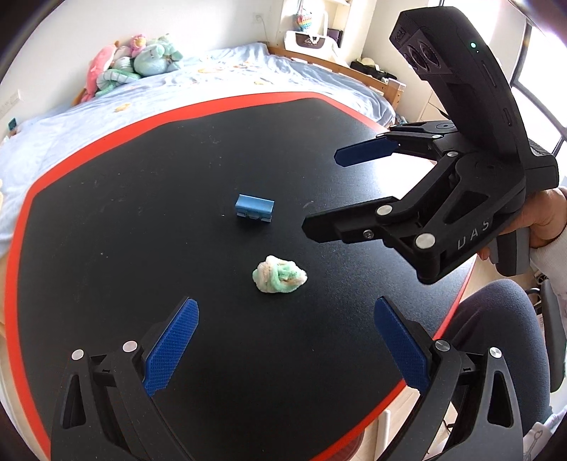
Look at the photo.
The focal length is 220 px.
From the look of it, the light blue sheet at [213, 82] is 637 millimeters from the camera.
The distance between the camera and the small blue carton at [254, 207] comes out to 181 millimeters.
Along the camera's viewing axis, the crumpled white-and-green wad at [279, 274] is 152 millimeters out.
